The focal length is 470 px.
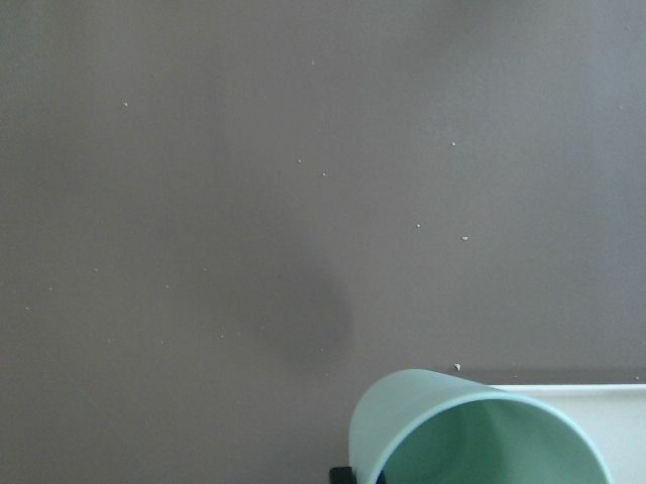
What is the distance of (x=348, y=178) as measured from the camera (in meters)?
0.295

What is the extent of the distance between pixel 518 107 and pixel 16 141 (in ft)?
1.031

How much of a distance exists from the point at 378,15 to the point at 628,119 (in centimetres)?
18.6

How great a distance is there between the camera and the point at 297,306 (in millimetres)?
283

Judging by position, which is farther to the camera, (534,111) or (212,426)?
(534,111)

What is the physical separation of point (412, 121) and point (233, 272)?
0.149m

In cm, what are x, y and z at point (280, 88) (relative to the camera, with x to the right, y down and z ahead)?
(-2.7, -9.9, 29.6)

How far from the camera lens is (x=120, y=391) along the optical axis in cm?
26.7

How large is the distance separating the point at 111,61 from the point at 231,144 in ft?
0.291

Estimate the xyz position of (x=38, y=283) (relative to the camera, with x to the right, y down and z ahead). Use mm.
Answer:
(-163, 22, 268)

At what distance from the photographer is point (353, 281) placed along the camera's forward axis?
28.9 centimetres

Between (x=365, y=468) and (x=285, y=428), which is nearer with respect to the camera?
(x=365, y=468)

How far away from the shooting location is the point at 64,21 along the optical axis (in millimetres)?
285

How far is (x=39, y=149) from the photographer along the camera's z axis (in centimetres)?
27.6

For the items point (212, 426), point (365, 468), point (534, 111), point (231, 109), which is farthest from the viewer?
point (534, 111)

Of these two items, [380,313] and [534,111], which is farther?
[534,111]

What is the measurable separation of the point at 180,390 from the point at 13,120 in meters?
0.187

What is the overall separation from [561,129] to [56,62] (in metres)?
0.325

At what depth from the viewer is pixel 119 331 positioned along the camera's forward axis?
270 mm

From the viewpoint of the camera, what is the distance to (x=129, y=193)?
27.9cm

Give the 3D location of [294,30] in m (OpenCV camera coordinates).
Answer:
(-0.019, -0.137, 0.301)

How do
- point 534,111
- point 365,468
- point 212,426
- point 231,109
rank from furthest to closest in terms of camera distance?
point 534,111 > point 231,109 > point 212,426 > point 365,468

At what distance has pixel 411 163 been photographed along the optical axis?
0.986 feet
